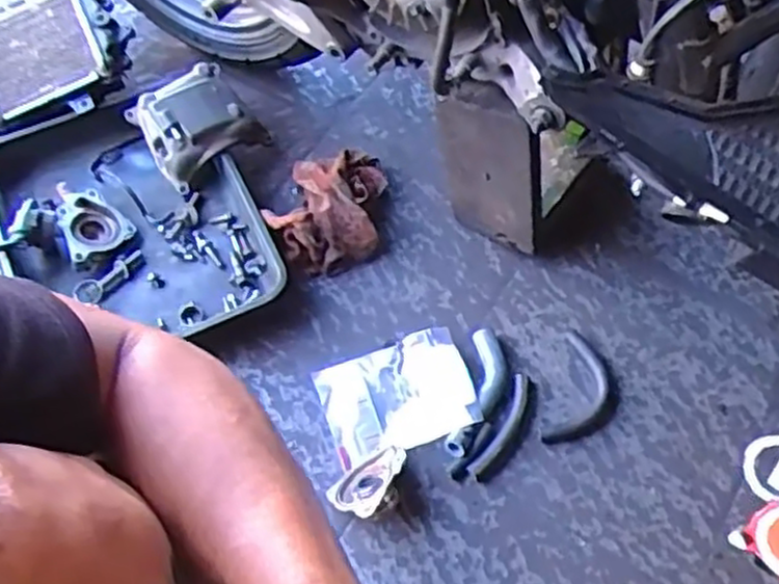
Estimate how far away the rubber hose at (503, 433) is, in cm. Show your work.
Opposite edges: (528, 377), (475, 480)
True span ≈ 11.7 cm
Apparent span = √((528 − 475)² + (480 − 377)²) = 116 px
Focal length ≈ 790 px
Distance from the camera = focal length × true span / apparent span = 790 × 11.7 / 116 = 79.7 cm
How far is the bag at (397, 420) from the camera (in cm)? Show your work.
Opposite edges: (447, 328), (337, 509)
True span ≈ 21.2 cm
Apparent span = √((447 − 337)² + (509 − 328)²) = 212 px
Distance from the camera = focal length × true span / apparent span = 790 × 21.2 / 212 = 79.0 cm
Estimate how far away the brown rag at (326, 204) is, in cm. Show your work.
Opposite edges: (376, 158), (291, 265)
True span ≈ 15.8 cm
Apparent span = √((376 − 291)² + (265 − 158)²) = 137 px
Distance from the camera = focal length × true span / apparent span = 790 × 15.8 / 137 = 91.1 cm
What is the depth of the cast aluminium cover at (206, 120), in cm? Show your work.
Opposite edges: (152, 157), (240, 99)
True span ≈ 12.7 cm
Apparent span = √((240 − 152)² + (157 − 99)²) = 105 px
Distance from the camera = focal length × true span / apparent span = 790 × 12.7 / 105 = 95.6 cm
